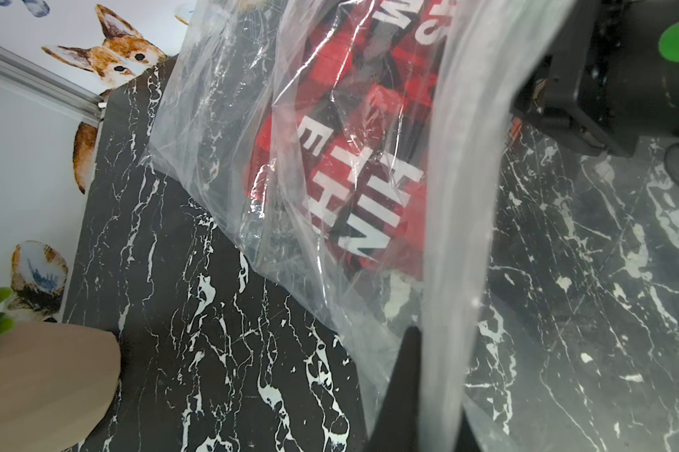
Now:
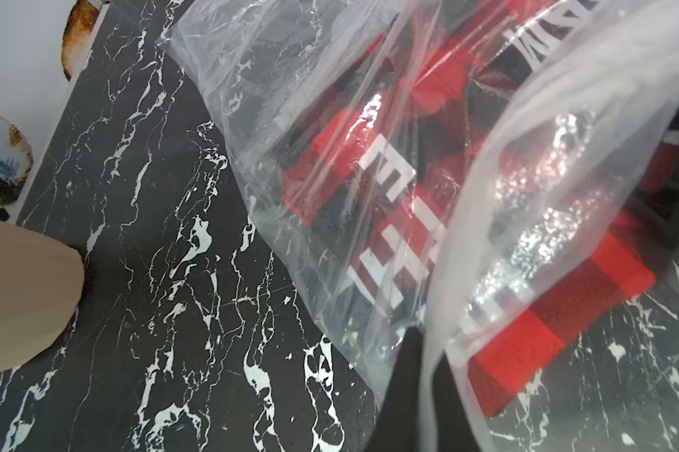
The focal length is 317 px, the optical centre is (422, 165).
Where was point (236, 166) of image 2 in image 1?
[223, 226]
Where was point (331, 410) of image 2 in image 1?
[334, 405]
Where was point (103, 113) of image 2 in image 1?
[113, 212]
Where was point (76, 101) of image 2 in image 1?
[91, 209]
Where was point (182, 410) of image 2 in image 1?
[216, 440]
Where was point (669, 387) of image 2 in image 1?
[614, 301]
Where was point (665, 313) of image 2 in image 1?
[599, 237]
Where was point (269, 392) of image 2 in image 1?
[282, 405]
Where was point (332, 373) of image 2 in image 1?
[330, 373]
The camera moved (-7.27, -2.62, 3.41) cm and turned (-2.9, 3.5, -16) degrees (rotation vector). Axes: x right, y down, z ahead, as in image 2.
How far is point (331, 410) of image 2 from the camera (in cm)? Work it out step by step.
Match in image 1: (334, 405)
Lens distortion: small, but non-square pixels can throw off triangulation
Estimated depth ≈ 24.7 cm
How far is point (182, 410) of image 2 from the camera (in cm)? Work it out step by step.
Match in image 1: (216, 440)
Lens distortion: small, but non-square pixels can throw off triangulation
Estimated depth ≈ 26.2 cm
